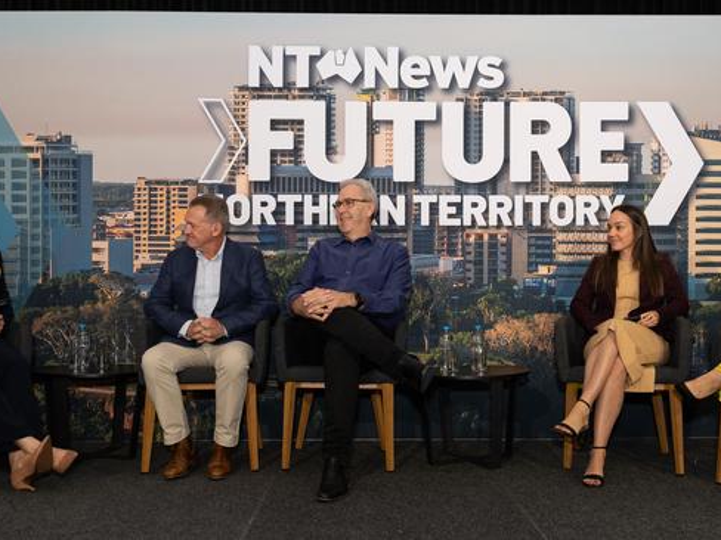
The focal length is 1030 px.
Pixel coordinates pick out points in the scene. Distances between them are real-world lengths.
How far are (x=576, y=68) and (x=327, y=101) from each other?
1318 mm

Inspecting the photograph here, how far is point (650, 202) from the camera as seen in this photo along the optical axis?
5.38 meters

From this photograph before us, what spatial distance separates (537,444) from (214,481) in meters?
1.73

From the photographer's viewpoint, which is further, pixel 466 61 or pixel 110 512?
pixel 466 61

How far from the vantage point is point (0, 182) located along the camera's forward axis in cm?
538

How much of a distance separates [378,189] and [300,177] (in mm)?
413

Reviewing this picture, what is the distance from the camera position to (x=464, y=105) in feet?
17.6

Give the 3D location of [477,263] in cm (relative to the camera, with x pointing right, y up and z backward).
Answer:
(61, 3, -537)

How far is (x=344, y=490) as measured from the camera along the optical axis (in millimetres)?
4056

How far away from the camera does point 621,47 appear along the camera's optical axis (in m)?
5.39

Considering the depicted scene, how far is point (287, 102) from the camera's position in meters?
5.35

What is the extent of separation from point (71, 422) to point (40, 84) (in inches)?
69.8

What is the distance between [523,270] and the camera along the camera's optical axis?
5370 mm

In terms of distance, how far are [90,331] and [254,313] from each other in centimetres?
117

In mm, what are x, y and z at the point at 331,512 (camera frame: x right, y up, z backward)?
(-106, -896, -3801)

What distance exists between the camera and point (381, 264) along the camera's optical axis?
189 inches

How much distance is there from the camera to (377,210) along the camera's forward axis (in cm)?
531

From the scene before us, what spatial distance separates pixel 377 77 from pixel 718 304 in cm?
215

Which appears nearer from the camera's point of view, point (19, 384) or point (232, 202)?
point (19, 384)

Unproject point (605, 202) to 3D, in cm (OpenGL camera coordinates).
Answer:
(128, 35, -537)
